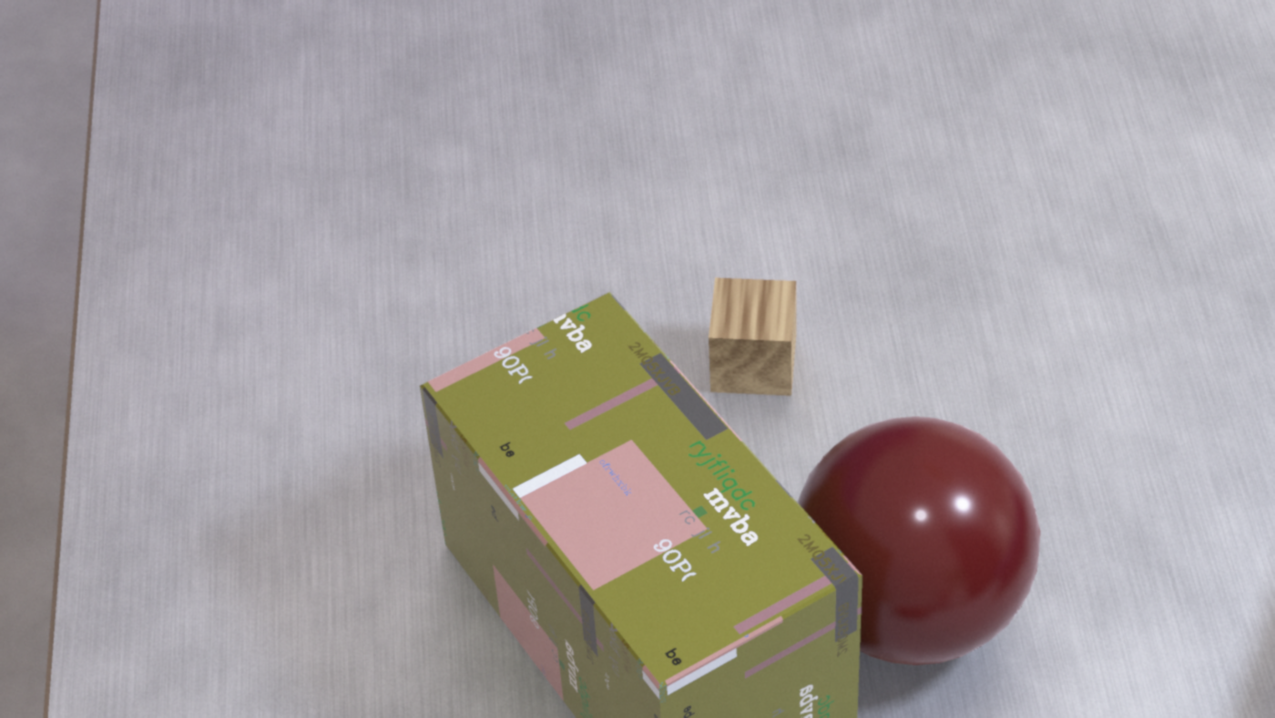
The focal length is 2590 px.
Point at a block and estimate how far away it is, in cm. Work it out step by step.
Location: (752, 336)
Edge pixels: (750, 393), (754, 279)
Apparent size = √((754 − 750)² + (393 − 279)²) = 114 px
Physical size ≈ 3.6 cm
Depth = focal length × physical size / apparent size = 2590 × 3.6 / 114 = 81.8 cm
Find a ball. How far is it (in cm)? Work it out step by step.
Location: (927, 535)
Edge pixels: (881, 421), (977, 648)
Apparent size = √((977 − 881)² + (648 − 421)²) = 246 px
Physical size ≈ 6.9 cm
Depth = focal length × physical size / apparent size = 2590 × 6.9 / 246 = 72.6 cm
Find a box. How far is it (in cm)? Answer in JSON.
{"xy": [637, 532], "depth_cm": 69.9}
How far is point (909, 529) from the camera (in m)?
0.709
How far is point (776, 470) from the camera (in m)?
0.809
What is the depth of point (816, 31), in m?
0.946
